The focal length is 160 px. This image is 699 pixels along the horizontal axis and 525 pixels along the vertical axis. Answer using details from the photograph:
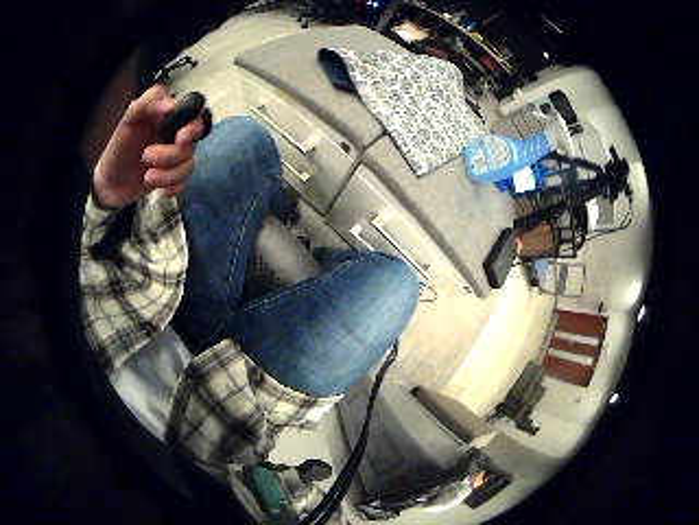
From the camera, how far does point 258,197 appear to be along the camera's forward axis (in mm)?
237

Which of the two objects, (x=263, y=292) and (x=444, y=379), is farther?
(x=444, y=379)

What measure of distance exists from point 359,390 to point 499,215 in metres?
0.866

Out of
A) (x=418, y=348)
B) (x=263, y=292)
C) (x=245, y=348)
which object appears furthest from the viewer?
(x=418, y=348)

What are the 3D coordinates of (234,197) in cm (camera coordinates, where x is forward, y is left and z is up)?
(19.4, 17.0, 7.8)

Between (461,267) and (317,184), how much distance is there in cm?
43.1

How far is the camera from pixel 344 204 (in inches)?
17.24

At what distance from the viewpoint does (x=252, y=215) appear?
237mm

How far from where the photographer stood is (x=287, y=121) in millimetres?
270

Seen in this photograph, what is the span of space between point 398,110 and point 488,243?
314 mm

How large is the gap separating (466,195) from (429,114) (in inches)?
6.97

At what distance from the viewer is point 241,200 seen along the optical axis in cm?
20.6

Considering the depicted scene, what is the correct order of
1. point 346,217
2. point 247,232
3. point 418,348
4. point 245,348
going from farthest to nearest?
point 418,348, point 346,217, point 247,232, point 245,348

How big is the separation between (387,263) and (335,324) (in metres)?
0.130

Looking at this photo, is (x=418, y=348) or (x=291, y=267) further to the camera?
(x=418, y=348)

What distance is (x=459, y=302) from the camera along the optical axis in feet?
3.453

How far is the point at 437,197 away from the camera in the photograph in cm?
24.6

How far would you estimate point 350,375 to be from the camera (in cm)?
19.7

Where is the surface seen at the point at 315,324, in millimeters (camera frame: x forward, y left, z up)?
(200, 50, -93)

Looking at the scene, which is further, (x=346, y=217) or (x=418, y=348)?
(x=418, y=348)

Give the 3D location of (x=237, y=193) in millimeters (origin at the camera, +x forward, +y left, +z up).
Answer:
(196, 168, 85)

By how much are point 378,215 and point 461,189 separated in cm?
17.3

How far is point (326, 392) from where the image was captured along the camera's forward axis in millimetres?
181
